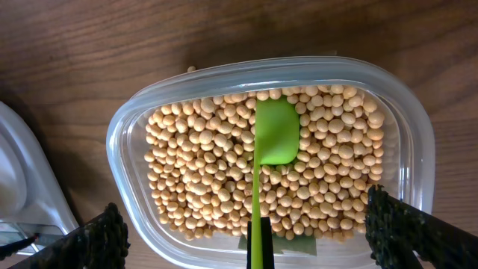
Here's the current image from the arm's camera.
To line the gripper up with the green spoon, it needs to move 2.1 cm to the right.
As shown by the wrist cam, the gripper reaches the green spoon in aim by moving up.
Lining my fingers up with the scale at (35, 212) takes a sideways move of 22.3 cm to the left.
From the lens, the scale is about 26.5 cm away.
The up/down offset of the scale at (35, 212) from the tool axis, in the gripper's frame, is 11.9 cm down.
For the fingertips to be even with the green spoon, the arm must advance 4.6 cm.
